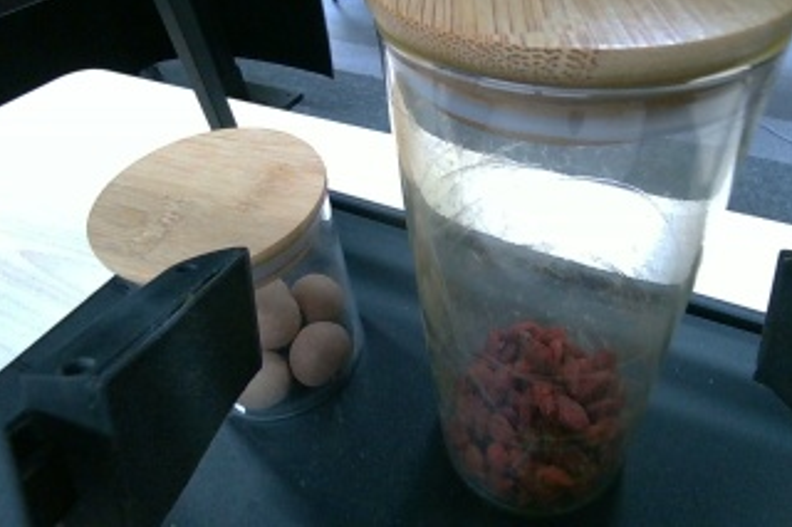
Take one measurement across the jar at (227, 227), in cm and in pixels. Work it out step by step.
Actual size ~ 10.2 cm
Opposite edges: (159, 149), (351, 369)
Apparent size = sqrt((351 - 159)**2 + (369 - 149)**2) = 292 px
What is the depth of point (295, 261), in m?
0.154
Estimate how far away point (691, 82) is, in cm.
6.6
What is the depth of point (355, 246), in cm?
26.2
